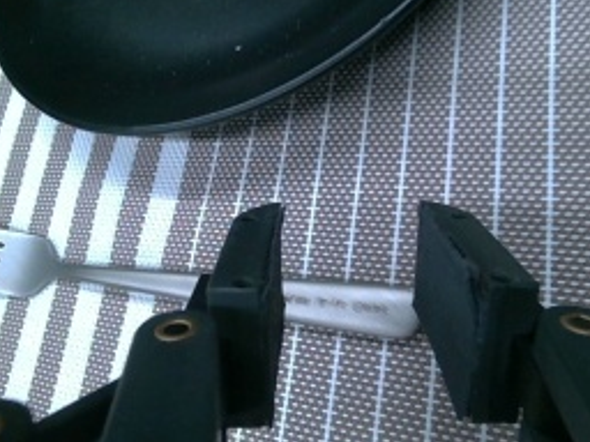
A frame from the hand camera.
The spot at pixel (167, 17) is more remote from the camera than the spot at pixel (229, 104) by 1.8 inches.
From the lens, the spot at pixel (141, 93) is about 6.6 inches away.
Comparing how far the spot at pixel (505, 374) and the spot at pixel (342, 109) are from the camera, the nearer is the spot at pixel (505, 374).
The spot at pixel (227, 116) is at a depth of 5.3 inches.
